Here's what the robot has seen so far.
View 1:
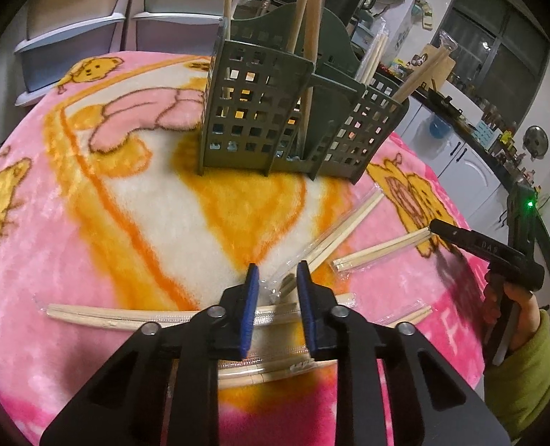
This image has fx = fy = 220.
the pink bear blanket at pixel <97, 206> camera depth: 12 cm
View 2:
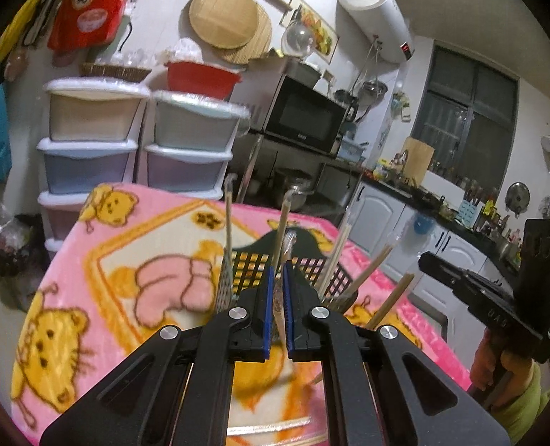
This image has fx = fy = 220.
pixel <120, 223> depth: 40 cm
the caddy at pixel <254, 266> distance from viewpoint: 29 cm
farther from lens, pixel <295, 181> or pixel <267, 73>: pixel <295, 181>
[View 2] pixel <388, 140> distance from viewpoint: 196 cm
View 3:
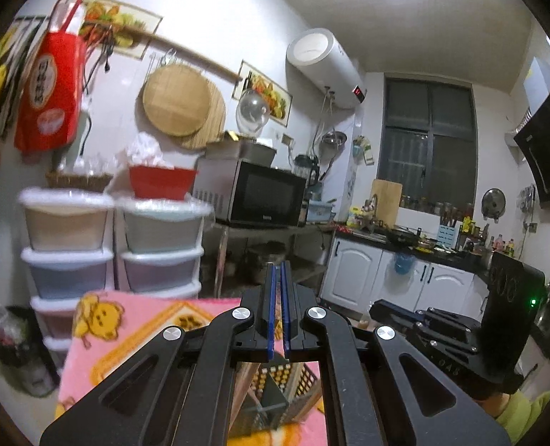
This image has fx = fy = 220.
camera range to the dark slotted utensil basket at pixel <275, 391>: 28 cm
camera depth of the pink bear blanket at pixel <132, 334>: 41 cm
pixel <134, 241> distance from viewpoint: 61 cm
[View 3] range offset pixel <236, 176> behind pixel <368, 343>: 79 cm
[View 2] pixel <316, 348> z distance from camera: 7 cm
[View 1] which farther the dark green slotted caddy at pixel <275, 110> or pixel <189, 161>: pixel <189, 161>
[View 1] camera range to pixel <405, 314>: 15 cm
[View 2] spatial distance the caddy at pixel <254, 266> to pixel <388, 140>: 226 cm
